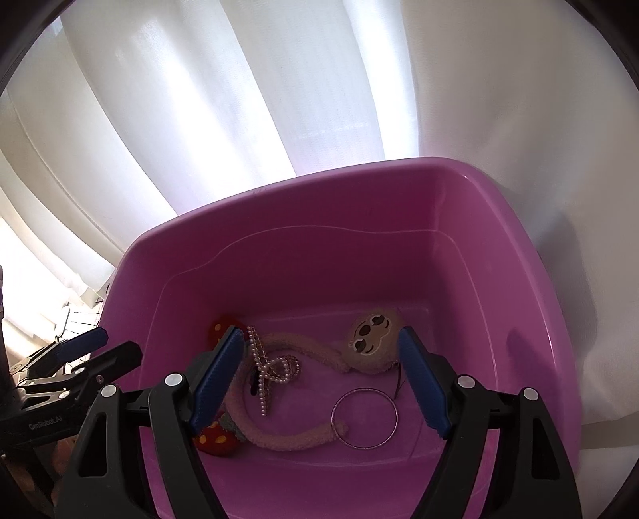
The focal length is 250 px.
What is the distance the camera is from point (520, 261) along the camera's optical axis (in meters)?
0.095

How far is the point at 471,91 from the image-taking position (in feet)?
0.304

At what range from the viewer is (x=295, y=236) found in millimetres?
212

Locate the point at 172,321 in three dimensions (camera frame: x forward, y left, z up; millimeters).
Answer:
(258, 180, -60)

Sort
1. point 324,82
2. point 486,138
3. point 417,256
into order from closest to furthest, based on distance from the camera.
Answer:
point 486,138, point 324,82, point 417,256

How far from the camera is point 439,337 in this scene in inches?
9.42

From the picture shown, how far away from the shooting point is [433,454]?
0.184 metres

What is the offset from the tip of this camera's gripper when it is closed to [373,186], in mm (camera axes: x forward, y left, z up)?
(38, -38, 99)

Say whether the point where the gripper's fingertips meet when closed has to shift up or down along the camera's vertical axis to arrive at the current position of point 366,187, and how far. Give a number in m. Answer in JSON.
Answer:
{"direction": "up", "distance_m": 0.099}

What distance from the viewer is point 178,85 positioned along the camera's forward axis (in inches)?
6.03

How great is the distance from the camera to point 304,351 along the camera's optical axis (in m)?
0.276

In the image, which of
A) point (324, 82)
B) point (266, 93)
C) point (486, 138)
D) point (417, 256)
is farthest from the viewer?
point (417, 256)

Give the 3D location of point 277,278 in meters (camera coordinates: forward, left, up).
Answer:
(0.259, 0.044, -0.006)

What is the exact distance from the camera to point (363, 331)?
246mm

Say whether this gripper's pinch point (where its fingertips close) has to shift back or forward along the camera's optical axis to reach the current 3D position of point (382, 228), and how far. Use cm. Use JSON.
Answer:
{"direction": "forward", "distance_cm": 6.8}

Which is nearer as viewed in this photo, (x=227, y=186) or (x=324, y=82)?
(x=324, y=82)

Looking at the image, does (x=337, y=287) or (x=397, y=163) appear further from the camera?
(x=337, y=287)

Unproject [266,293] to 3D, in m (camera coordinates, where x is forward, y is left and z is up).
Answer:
(0.282, 0.061, -0.024)

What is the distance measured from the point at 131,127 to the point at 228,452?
361 millimetres

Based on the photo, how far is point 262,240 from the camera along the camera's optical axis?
0.218 meters

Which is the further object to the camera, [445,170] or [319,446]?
[319,446]

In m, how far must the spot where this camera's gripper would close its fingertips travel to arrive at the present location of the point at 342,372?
0.148

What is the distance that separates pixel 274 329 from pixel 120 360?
0.217 meters

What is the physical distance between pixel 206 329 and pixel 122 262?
15.3 centimetres

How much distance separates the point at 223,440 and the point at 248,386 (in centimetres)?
7.8

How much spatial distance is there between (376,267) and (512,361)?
0.510 ft

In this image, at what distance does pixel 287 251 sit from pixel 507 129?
20.4 cm
